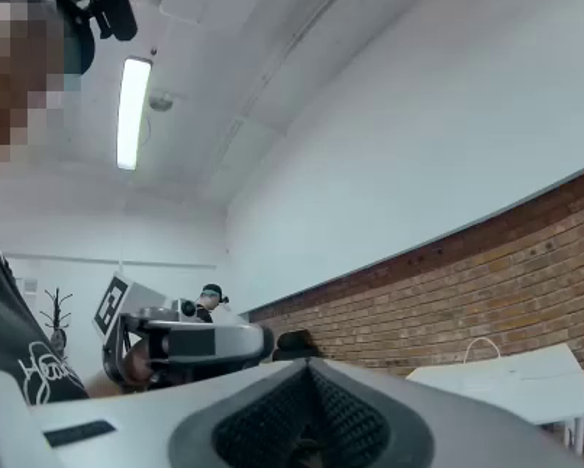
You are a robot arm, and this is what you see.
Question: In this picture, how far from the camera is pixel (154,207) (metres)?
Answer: 2.94 meters

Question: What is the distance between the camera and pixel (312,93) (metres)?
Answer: 1.96 meters

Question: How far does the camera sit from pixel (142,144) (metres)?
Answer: 2.18 meters

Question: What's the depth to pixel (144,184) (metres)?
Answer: 2.77 meters

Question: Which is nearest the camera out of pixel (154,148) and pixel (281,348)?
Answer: pixel (281,348)

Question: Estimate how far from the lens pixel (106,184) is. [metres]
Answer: 2.65 meters

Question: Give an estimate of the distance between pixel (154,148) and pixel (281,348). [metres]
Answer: 2.60 meters

